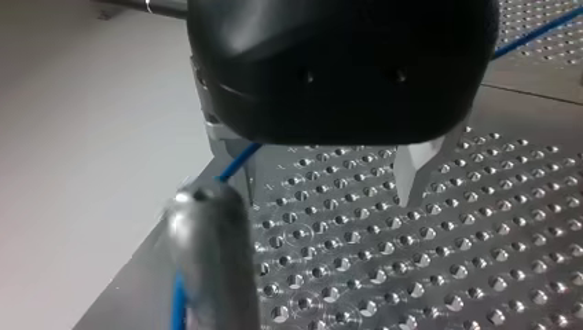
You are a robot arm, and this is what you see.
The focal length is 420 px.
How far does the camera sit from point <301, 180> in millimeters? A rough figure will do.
280mm

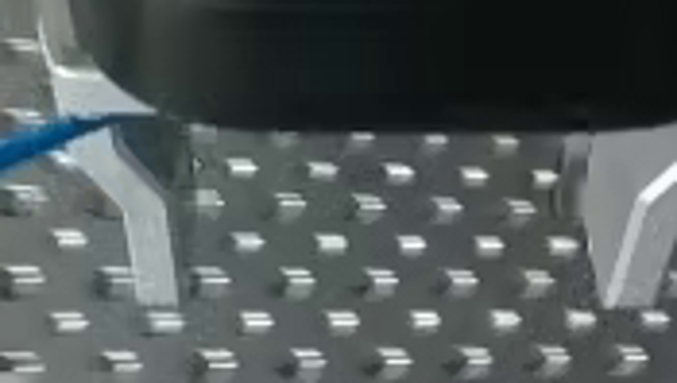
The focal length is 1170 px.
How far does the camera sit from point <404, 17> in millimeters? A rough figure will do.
86mm

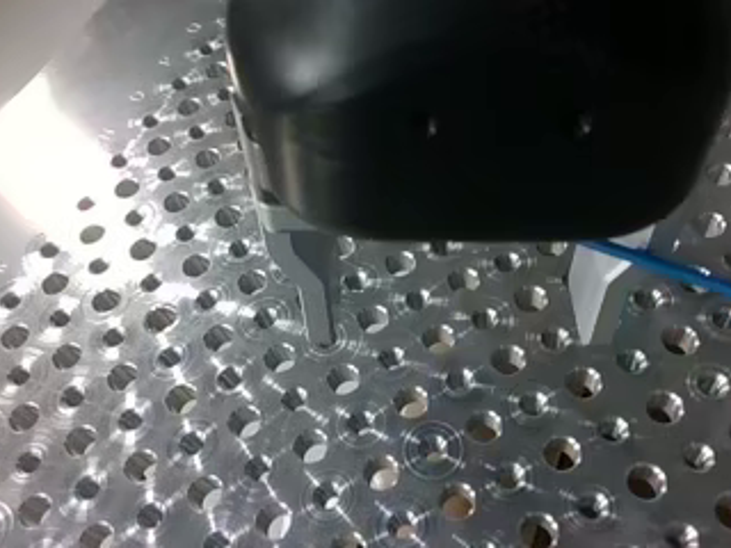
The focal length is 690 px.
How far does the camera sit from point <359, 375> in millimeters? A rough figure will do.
190mm

